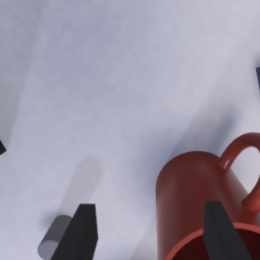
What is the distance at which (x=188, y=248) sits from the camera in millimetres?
186

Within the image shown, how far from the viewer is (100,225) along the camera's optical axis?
229 mm

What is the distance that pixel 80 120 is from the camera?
0.203m

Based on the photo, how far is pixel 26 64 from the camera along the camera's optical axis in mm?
194

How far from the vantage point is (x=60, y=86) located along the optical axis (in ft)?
0.644

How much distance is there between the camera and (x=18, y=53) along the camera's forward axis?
19.2 cm

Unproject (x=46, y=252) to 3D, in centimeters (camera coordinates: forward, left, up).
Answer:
(20.0, 6.3, -9.4)

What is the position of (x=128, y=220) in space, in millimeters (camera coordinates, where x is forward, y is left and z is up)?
(226, 1, -81)

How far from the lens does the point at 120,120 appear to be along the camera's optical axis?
20.0 centimetres

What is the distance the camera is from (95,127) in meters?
0.203

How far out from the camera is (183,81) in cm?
18.7
